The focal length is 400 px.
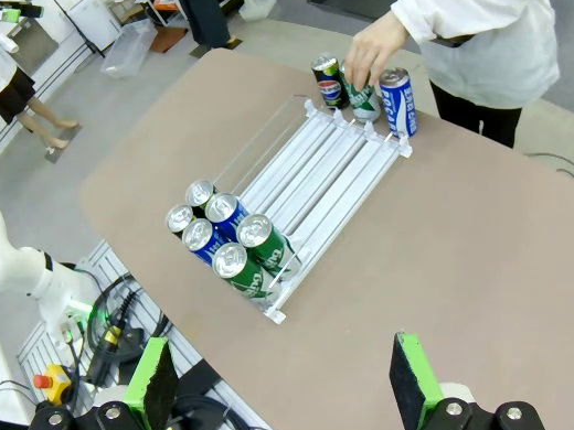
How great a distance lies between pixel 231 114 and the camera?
91.4 cm

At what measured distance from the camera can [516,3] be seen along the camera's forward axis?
19.37 inches

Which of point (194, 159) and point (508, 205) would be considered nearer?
point (508, 205)

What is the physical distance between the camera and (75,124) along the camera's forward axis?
2.900 m

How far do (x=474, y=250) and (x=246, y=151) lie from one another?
492 mm

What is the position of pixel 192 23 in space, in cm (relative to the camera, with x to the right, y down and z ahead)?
(-64.7, -130.8, 248.2)

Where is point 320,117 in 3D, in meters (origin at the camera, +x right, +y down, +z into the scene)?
(0.068, -0.197, 0.795)

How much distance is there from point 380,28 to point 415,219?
313mm

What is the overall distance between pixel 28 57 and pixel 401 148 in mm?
4014

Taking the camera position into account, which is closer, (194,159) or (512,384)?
(512,384)

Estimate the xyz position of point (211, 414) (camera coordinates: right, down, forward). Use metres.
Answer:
(-0.149, 0.391, 0.713)

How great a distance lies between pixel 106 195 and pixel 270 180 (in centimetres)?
46.3

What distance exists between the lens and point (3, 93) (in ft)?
7.102

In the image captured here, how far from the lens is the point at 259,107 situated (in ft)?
2.918

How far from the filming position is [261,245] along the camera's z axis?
0.536 meters

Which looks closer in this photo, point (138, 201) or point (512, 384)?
point (512, 384)

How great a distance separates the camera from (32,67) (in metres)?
3.282

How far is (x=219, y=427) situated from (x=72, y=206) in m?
2.248

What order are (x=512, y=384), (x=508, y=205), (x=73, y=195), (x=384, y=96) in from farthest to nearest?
(x=73, y=195) → (x=384, y=96) → (x=508, y=205) → (x=512, y=384)

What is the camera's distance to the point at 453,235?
1.923ft

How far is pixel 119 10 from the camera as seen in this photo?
3.525 m

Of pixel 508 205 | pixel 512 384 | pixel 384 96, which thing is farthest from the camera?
pixel 384 96

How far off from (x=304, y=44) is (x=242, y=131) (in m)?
1.849
